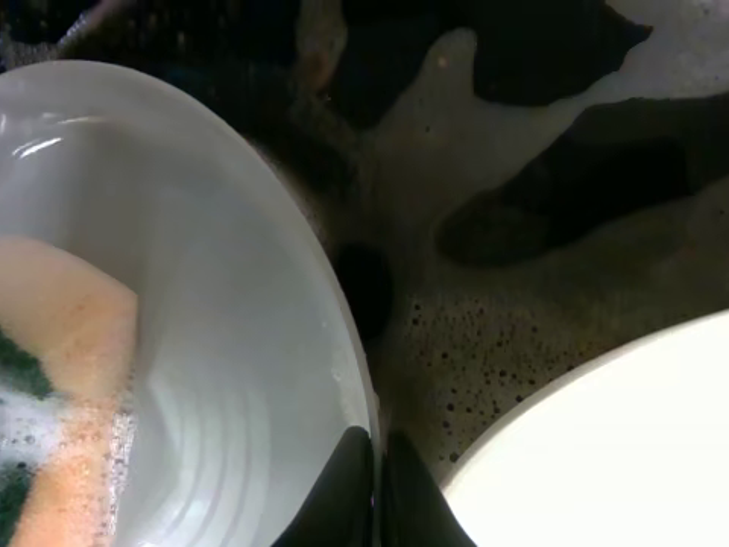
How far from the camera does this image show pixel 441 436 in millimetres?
113

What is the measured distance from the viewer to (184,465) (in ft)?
0.463

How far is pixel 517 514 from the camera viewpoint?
0.093m

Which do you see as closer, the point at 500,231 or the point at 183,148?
the point at 500,231

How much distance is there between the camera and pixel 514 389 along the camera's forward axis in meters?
0.106

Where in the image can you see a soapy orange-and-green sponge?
(31, 379)

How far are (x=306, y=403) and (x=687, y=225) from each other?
8.7 cm

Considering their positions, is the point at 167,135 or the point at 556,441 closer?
the point at 556,441

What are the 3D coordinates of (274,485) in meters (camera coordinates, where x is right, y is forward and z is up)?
(-0.023, 0.128, -0.055)

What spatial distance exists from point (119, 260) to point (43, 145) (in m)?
0.046

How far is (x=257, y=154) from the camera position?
12.4cm

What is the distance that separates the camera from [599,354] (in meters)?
0.098

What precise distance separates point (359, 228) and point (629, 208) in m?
0.057

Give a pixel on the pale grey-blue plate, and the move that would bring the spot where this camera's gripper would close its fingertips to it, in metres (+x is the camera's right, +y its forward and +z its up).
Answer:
(211,213), offset (-0.043, 0.039, 0.051)

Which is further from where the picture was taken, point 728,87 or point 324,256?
point 324,256

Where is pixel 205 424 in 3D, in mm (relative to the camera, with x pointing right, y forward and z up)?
(-44, 138, -42)

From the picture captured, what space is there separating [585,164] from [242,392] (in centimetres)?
10.1

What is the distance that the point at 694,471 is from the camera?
85 millimetres

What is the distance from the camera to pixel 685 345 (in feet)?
0.274
